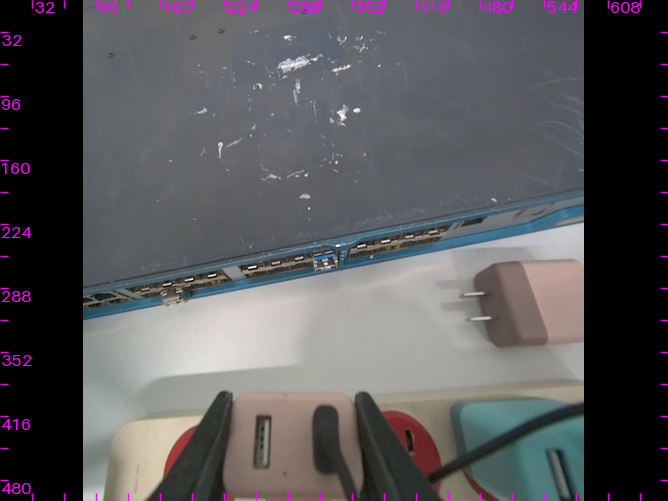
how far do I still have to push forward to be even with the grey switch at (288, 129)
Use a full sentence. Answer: Projected onto the approach axis, the distance from the fingertips to the grey switch at (288, 129) comes to 5.2 in.
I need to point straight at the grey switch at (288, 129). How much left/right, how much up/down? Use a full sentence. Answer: To center the grey switch at (288, 129) on the tool axis, the gripper moves 0.2 in left and 2.7 in up.
